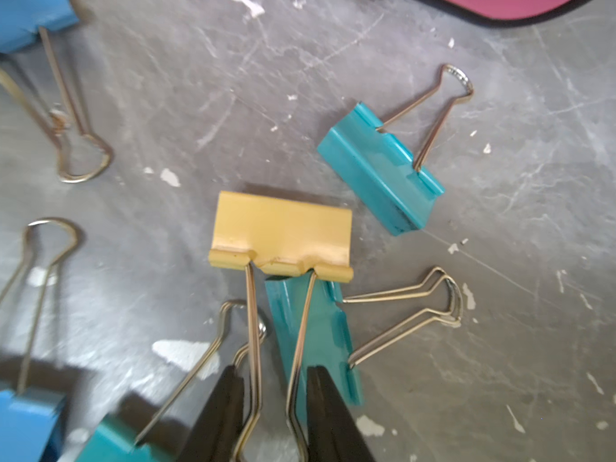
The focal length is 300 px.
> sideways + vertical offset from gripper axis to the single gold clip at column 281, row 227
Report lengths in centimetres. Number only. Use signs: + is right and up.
0.4, 3.3
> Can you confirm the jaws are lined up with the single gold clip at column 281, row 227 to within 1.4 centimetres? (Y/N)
N.
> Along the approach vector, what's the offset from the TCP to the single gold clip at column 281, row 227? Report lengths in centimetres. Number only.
3.3
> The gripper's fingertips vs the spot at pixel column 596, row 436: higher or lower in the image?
Higher.
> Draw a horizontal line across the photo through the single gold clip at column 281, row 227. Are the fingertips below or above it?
Below.
